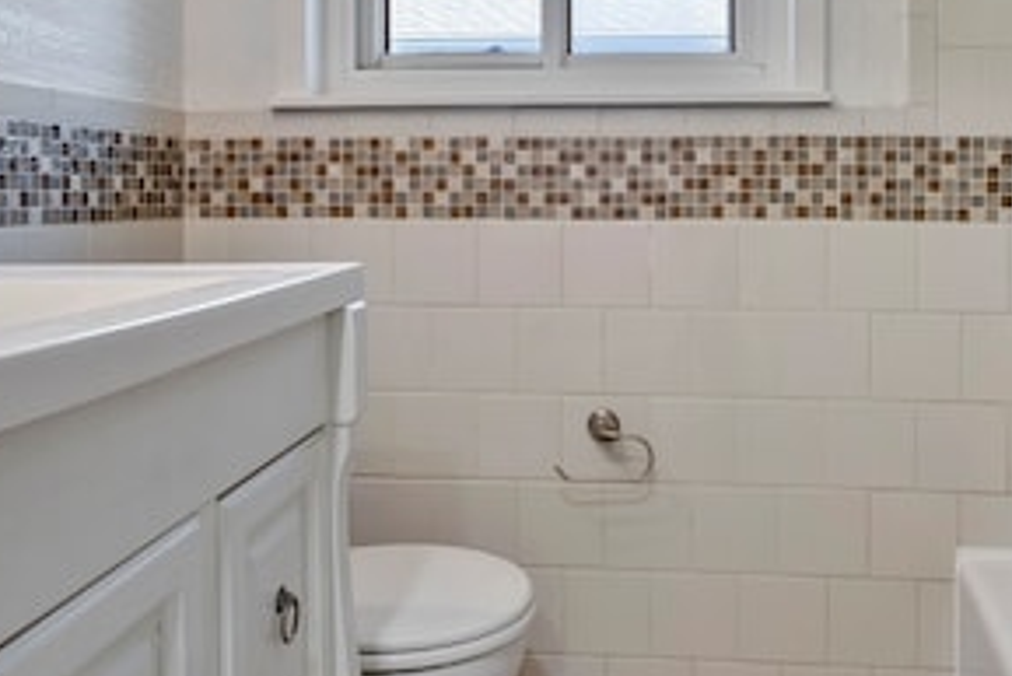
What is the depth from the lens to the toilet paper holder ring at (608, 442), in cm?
189.5
